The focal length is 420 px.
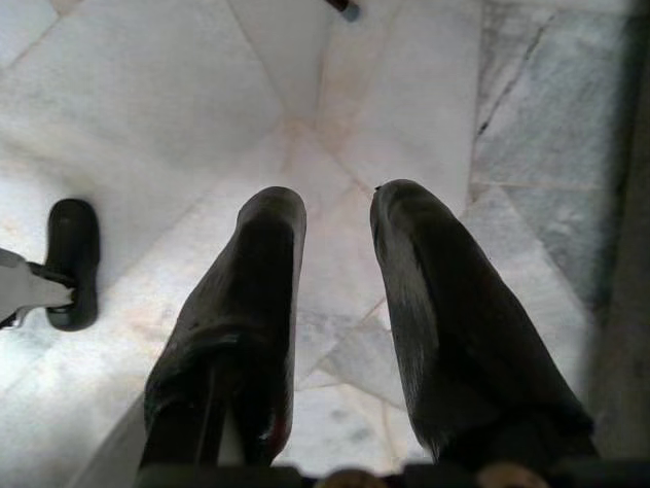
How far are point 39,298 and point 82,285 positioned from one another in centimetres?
6.5

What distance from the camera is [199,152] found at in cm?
64.0

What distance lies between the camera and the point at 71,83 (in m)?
0.62

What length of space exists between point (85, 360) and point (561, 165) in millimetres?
844

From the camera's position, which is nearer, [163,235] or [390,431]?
[163,235]

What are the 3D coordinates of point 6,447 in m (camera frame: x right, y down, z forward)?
(-0.501, 0.320, 0.653)

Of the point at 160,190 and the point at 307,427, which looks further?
the point at 307,427

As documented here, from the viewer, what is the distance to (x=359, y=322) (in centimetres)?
68.8

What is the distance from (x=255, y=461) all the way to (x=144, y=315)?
2.048ft

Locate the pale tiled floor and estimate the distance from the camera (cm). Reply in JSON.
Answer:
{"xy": [180, 89], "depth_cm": 63.2}

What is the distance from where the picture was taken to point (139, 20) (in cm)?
62.1

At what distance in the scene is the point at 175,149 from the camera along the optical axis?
63.7 cm

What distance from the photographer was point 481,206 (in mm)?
692

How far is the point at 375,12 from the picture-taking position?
2.133 feet

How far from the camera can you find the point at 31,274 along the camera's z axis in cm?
52.4

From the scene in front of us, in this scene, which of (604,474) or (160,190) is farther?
(160,190)

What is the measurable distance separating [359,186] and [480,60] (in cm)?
29.1

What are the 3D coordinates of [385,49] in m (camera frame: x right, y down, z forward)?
(0.096, -0.312, 0.656)
